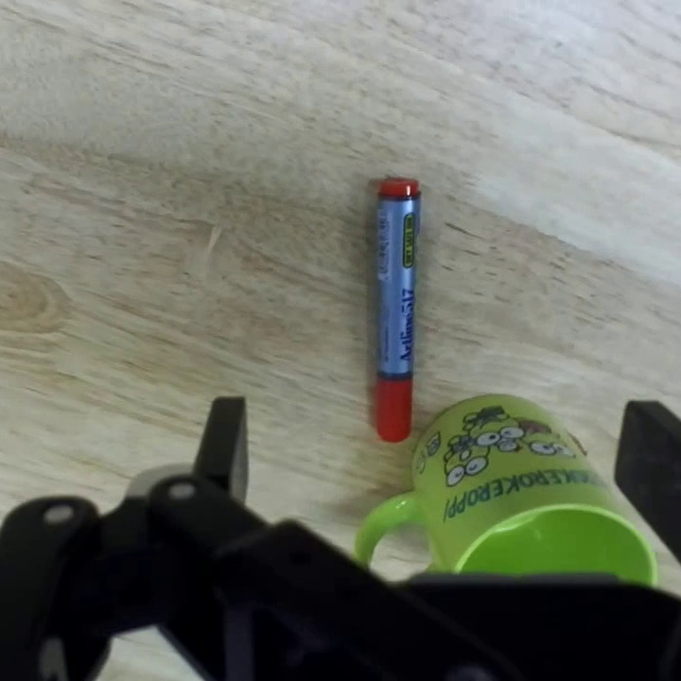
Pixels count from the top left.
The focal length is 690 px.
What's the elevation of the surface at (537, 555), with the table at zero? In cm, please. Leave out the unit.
4.6
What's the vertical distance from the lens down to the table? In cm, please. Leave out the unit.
31.7
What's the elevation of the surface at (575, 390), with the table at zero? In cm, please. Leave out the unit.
0.0
